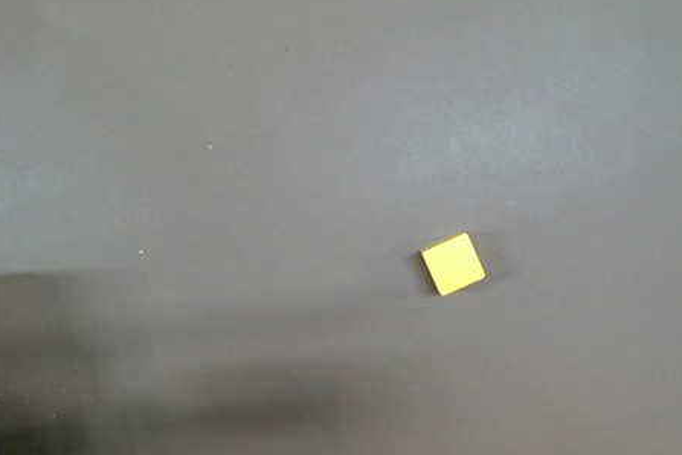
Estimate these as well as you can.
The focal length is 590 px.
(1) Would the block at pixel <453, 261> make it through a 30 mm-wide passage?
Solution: no
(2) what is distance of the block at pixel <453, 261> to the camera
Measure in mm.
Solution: ~612 mm
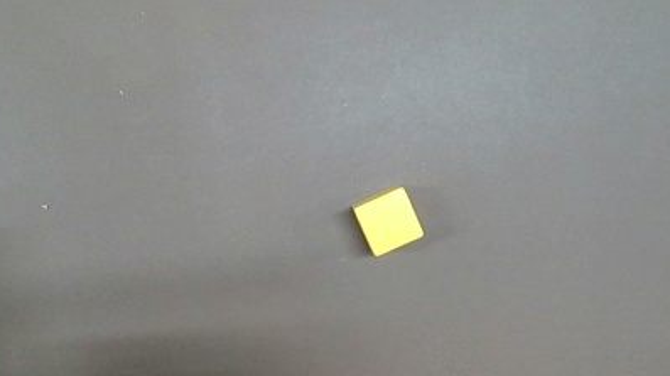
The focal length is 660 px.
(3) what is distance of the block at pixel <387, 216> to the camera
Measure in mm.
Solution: ~615 mm
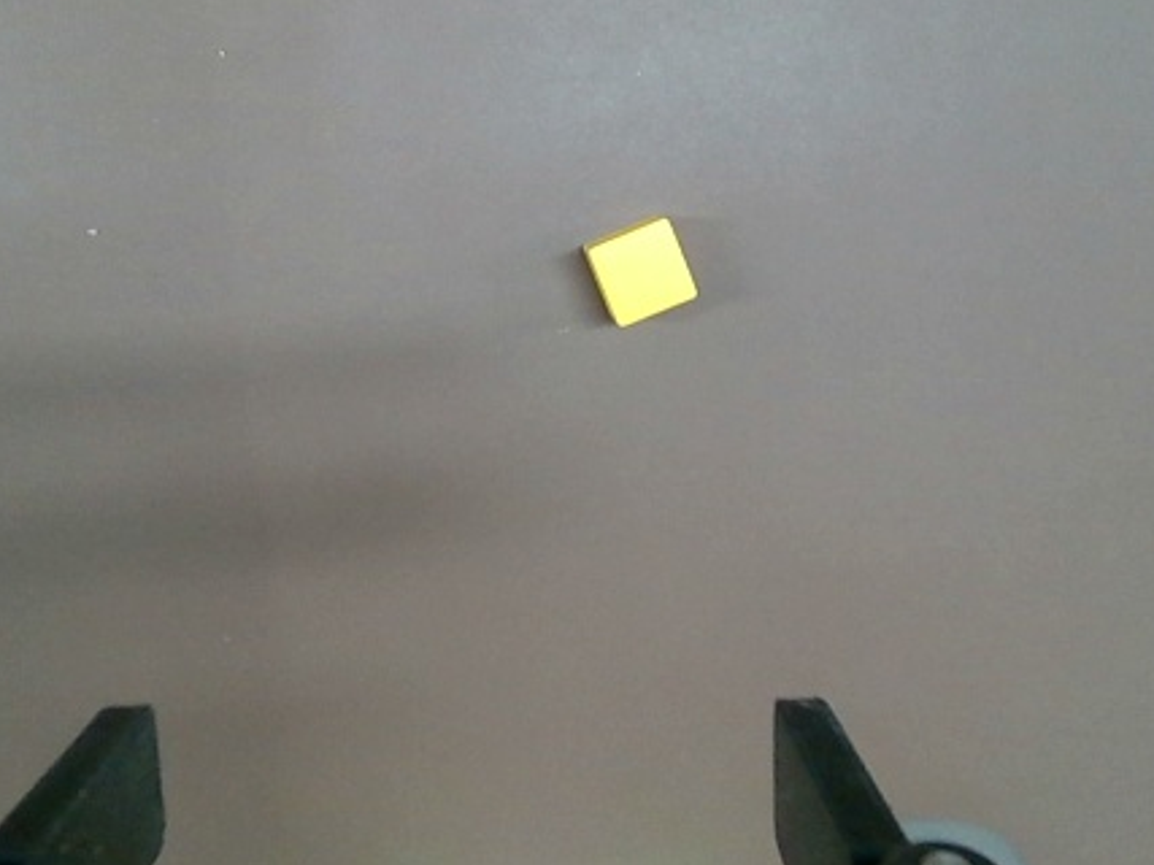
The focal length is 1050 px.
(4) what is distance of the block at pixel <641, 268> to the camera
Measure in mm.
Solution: ~618 mm
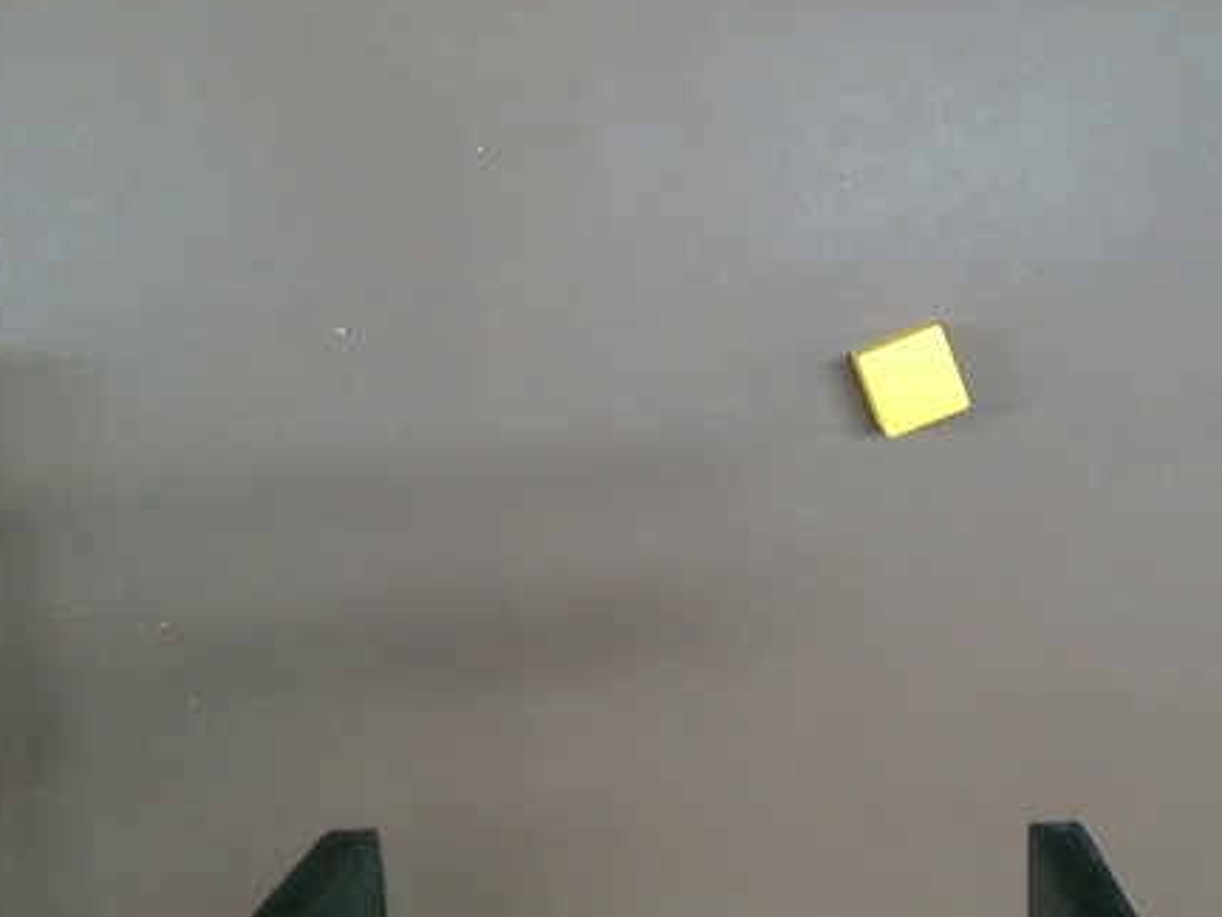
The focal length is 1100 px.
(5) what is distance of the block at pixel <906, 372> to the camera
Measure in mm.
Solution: ~621 mm
